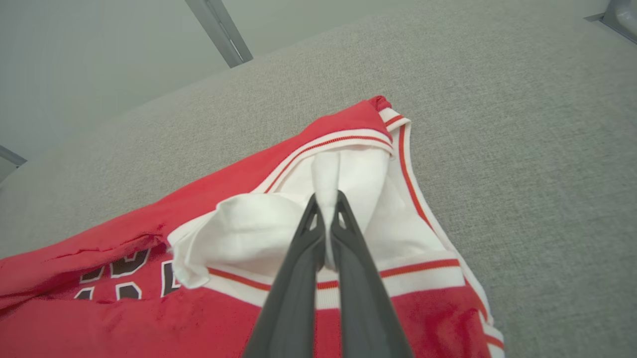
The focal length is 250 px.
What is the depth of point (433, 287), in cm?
11.2
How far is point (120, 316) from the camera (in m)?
0.16
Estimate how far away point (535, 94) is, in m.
0.17
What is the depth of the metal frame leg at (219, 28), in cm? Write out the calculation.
Actual size: about 7.3 cm
Endpoints: (209, 36), (232, 20)
Size in pixels = sqrt((232 - 209)^2 + (36 - 20)^2) = 28 px
Distance from the camera = focal length * actual size / size in pixels = 250 * 7.3 / 28 = 65.2 cm
